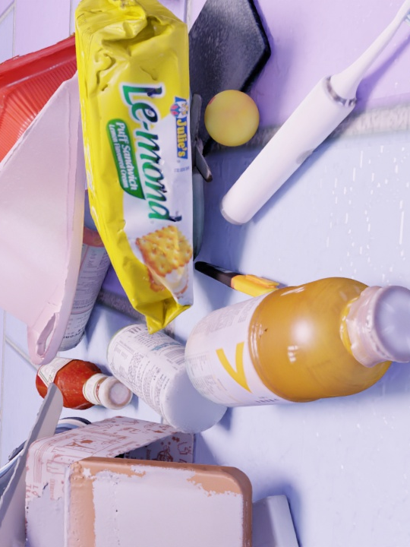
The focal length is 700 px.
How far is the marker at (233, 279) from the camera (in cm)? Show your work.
Edges: (194, 263), (282, 287)
True span parallel to the image plane ≈ 6.8 cm
Span in pixels = √((282 - 194)² + (287 - 263)²) = 91 px
Depth = focal length · true span / span in pixels = 700 · 6.8 / 91 = 52.3 cm
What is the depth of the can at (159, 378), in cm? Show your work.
Edges: (117, 331), (216, 424)
True span parallel to the image plane ≈ 11.5 cm
Span in pixels = √((216 - 117)² + (424 - 331)²) = 136 px
Depth = focal length · true span / span in pixels = 700 · 11.5 / 136 = 59.2 cm
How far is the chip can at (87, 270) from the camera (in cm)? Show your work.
Edges: (87, 202), (60, 350)
True span parallel to the image plane ≈ 17.5 cm
Span in pixels = √((87 - 60)² + (350 - 202)²) = 150 px
Depth = focal length · true span / span in pixels = 700 · 17.5 / 150 = 81.7 cm
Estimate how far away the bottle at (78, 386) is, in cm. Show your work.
Edges: (36, 382), (132, 393)
True span parallel to the image plane ≈ 11.1 cm
Span in pixels = √((132 - 36)² + (393 - 382)²) = 97 px
Depth = focal length · true span / span in pixels = 700 · 11.1 / 97 = 80.1 cm
